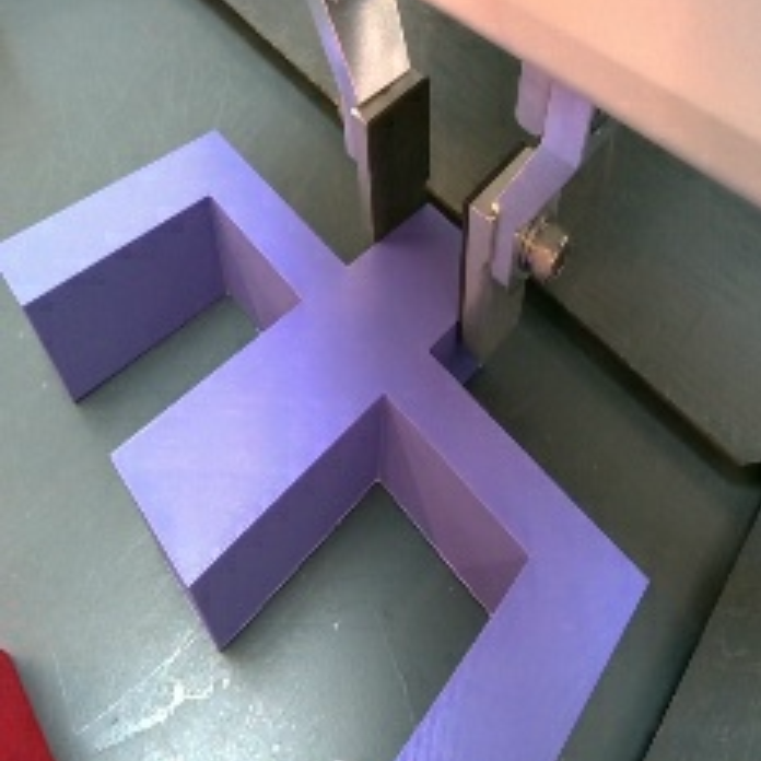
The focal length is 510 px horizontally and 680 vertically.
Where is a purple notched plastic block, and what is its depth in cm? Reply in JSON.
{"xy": [346, 388], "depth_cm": 12.3}
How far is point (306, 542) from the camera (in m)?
0.128
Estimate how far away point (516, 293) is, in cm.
13.9
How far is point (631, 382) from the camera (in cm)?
17.1
